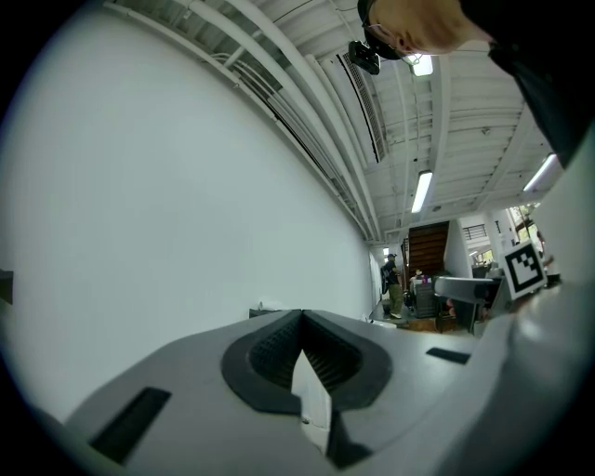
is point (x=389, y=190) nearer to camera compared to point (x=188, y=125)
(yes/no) No.
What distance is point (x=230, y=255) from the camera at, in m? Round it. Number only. 0.60
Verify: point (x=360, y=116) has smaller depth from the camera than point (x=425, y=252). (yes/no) Yes.
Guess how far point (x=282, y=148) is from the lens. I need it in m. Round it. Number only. 1.15
